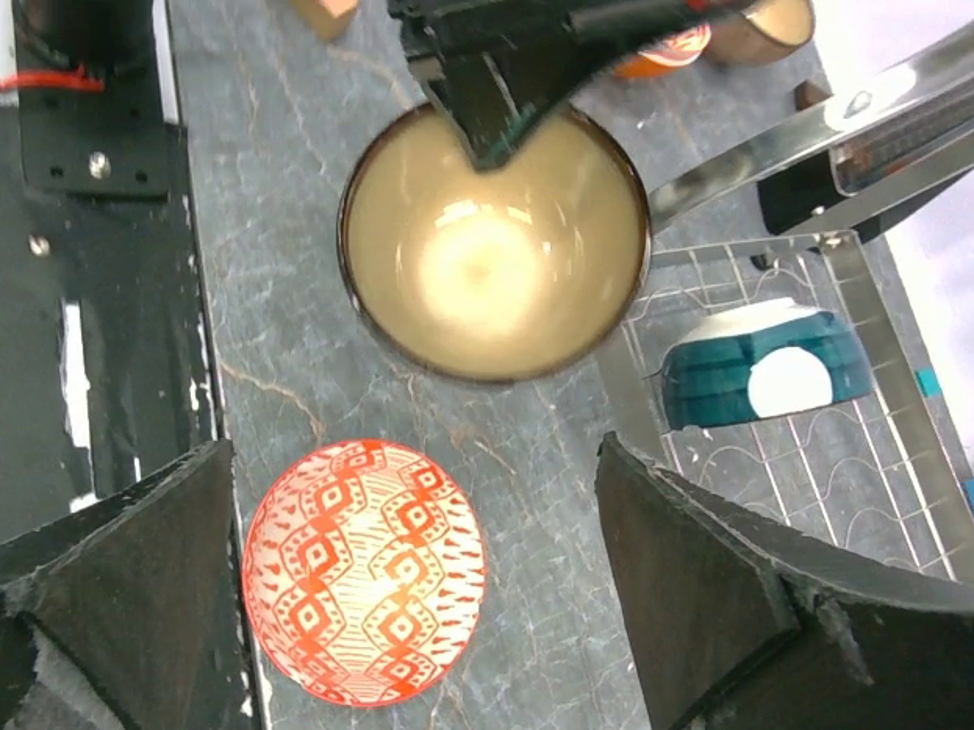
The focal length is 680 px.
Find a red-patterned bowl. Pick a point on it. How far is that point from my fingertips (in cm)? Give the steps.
Where the fingertips would meet: at (414, 453), depth ~ 15.0 cm
Red-patterned bowl: at (363, 566), depth ~ 35.2 cm
Forward = object depth - fingertip depth = 35.2 - 15.0 = 20.2 cm
Right of the fingertips ~ -2.9 cm
Down from the fingertips ~ 8.2 cm
Distance = sqrt(forward**2 + right**2 + down**2) = sqrt(20.2**2 + (-2.9)**2 + 8.2**2) = 22.0 cm
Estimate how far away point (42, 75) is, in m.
0.349
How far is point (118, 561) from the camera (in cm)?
9.0
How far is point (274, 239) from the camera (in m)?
0.392
